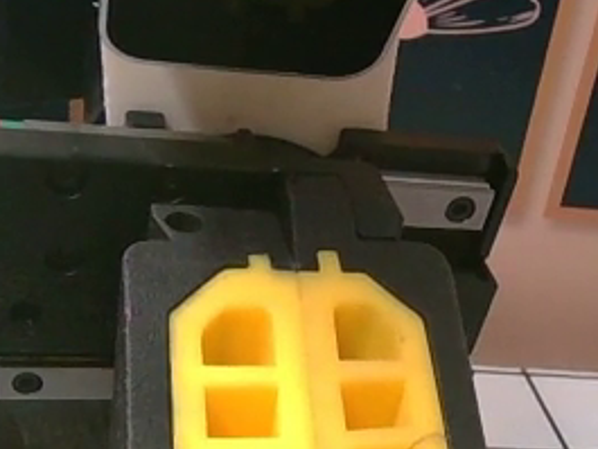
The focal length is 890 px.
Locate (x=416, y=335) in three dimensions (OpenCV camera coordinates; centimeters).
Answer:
(1.8, 1.7, 13.3)

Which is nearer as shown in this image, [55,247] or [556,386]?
[55,247]

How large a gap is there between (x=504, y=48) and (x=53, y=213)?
0.58 metres

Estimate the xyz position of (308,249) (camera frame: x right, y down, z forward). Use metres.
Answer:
(0.001, 0.004, 0.140)

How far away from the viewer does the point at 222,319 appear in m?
0.13

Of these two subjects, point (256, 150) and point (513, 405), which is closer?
point (256, 150)

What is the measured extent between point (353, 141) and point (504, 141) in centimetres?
56.4

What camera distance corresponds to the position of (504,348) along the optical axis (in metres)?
0.77

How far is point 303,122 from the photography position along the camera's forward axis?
0.532 feet

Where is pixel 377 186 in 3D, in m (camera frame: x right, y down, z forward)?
(0.013, -0.006, 0.154)

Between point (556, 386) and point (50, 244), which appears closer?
point (50, 244)

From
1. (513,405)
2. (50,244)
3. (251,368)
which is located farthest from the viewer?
(513,405)

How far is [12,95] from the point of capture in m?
0.26

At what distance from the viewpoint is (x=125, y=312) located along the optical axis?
126mm

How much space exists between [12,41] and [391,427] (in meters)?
0.18

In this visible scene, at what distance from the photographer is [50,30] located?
260 millimetres

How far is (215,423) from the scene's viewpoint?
0.393 feet

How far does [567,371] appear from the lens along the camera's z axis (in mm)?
709

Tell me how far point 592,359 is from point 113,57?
715 millimetres

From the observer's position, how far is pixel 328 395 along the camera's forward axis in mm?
123

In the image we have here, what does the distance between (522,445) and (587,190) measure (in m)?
0.23

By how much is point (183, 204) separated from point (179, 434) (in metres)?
0.05

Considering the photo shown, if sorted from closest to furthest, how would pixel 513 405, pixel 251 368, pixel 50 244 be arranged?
pixel 251 368 → pixel 50 244 → pixel 513 405
